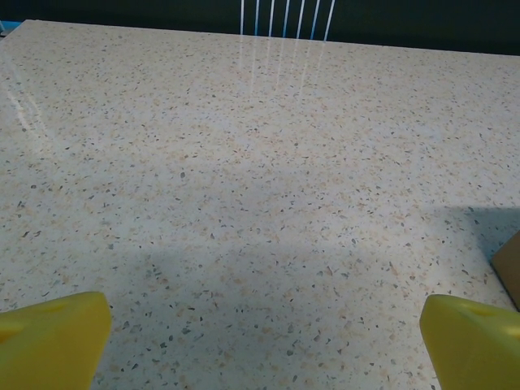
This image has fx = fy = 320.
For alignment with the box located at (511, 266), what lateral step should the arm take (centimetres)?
right 14.3 centimetres
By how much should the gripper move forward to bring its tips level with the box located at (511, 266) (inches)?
3.1 inches
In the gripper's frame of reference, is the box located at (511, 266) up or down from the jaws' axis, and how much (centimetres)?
down 4.7 centimetres
